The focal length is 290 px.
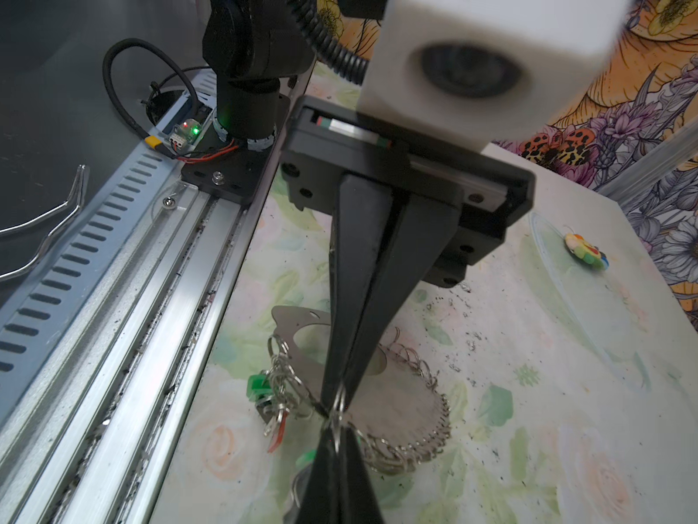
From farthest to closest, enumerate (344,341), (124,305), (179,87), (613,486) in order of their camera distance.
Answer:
(179,87), (613,486), (124,305), (344,341)

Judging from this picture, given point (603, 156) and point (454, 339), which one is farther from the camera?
point (603, 156)

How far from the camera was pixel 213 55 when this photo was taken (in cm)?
25.5

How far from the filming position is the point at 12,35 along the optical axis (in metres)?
0.304

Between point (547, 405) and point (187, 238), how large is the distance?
383 mm

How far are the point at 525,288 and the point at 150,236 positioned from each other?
1.409 feet

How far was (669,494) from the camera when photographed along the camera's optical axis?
30.0cm

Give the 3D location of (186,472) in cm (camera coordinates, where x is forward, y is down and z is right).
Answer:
(17.1, 12.2, -10.1)

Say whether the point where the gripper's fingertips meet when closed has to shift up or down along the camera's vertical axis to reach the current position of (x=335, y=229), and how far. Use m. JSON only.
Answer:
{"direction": "up", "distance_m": 0.066}

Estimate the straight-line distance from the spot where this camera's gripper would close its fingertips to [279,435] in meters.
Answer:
0.123

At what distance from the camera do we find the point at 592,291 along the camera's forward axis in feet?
1.485

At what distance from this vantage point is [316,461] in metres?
0.071

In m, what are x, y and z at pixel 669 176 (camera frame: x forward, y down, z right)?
(0.651, -0.166, 0.667)

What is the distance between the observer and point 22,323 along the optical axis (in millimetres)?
180

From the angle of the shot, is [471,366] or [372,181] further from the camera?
[471,366]

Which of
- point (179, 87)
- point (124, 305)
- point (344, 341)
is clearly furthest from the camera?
point (179, 87)

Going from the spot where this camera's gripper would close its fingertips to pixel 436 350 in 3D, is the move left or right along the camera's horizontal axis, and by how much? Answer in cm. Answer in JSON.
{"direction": "right", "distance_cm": 9.0}

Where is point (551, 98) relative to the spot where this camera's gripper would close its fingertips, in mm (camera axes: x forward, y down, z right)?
(-39, -81, 39)

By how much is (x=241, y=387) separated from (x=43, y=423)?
111 mm

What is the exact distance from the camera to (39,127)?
258 mm

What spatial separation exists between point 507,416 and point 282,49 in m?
0.366

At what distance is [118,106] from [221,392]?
0.285 m

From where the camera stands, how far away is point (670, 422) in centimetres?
36.0

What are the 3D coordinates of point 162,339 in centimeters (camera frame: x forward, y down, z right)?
(20.7, 5.4, -13.7)

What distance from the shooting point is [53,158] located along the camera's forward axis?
247 mm

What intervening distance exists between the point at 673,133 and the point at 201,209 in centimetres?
88.1
